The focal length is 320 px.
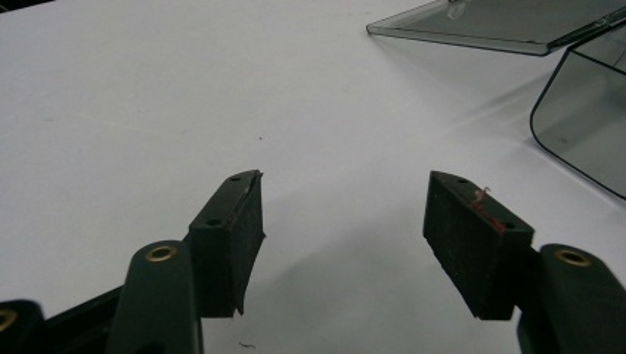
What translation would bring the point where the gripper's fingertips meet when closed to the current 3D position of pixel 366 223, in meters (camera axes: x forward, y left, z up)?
(0.016, -0.012, -0.011)

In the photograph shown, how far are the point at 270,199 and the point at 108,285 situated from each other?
6.9 cm

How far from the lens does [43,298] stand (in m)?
0.116

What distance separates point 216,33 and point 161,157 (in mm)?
123

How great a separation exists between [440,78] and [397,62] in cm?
2.9

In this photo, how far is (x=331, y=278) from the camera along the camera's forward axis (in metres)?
0.117

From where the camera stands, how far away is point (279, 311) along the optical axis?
110 millimetres

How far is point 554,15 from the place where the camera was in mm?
168

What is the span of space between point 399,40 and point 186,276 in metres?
0.209

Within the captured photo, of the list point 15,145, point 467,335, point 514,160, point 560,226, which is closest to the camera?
point 467,335

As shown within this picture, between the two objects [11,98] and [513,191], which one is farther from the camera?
[11,98]

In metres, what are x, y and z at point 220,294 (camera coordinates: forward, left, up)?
(0.073, 0.021, -0.027)

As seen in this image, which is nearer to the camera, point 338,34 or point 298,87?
point 298,87

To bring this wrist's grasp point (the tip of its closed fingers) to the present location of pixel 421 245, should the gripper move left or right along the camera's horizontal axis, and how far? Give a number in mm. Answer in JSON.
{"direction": "right", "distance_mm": 32}

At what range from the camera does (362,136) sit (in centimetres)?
16.1

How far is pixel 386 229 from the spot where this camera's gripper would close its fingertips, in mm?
27

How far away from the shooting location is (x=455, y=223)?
0.270 feet

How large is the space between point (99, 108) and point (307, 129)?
124 millimetres

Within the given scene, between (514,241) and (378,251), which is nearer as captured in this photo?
(514,241)

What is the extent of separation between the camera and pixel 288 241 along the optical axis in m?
0.127

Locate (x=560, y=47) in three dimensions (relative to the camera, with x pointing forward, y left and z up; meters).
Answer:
(0.128, -0.100, 0.052)

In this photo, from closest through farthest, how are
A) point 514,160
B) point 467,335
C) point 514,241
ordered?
point 514,241, point 467,335, point 514,160

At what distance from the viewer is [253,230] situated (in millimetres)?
92

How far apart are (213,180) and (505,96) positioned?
0.161 m

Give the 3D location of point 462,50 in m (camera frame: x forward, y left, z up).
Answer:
(0.205, -0.096, 0.082)

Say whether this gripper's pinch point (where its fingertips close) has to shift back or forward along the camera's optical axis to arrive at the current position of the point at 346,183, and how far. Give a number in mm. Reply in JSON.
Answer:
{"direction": "forward", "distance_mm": 29}

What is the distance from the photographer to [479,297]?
73 mm
